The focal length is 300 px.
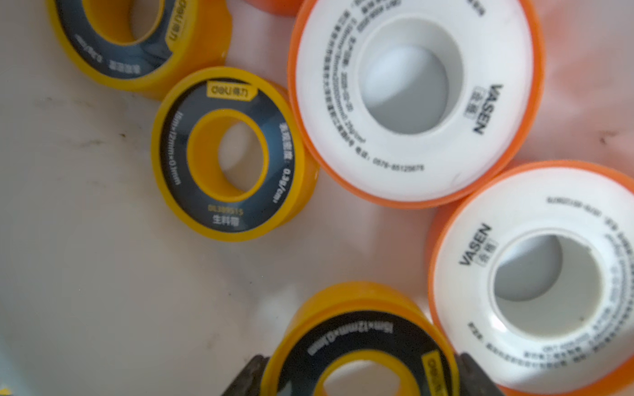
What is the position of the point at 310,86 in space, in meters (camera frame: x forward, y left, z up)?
(0.091, 0.001, 0.031)

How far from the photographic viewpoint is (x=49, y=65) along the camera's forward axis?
11.2 cm

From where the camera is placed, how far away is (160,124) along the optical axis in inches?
4.33

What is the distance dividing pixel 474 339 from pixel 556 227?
0.135ft

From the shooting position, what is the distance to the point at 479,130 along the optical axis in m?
0.082

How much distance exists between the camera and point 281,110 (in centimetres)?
9.9

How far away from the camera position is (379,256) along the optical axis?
4.62 inches

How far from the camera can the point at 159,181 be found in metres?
0.113

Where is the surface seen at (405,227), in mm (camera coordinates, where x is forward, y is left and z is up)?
(113, -34, -11)

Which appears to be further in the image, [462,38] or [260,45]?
[260,45]

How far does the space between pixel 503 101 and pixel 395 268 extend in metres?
0.067

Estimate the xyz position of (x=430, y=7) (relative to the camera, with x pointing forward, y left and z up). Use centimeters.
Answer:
(8.1, -3.2, 5.0)

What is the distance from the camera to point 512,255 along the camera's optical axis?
10.4cm

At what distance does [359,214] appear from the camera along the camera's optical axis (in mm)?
117

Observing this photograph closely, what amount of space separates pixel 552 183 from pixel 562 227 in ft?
0.041

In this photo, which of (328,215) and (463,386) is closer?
(463,386)

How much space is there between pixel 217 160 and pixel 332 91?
0.058 meters

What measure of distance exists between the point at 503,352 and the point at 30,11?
0.185 meters

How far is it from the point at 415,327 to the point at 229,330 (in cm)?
7.2

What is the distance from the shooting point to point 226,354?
0.114 m

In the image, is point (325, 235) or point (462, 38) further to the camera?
point (325, 235)
